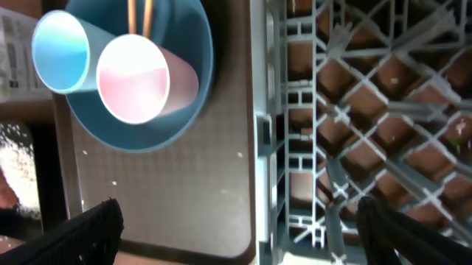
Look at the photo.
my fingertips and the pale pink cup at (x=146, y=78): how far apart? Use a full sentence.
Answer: Right now, the pale pink cup at (x=146, y=78) is 210 mm from the gripper tips.
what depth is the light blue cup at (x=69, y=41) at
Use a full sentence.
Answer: The light blue cup at (x=69, y=41) is at a depth of 254 mm.
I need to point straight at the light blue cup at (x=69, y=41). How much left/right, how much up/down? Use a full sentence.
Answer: You point straight at the light blue cup at (x=69, y=41) after moving 177 mm to the left and 53 mm up.
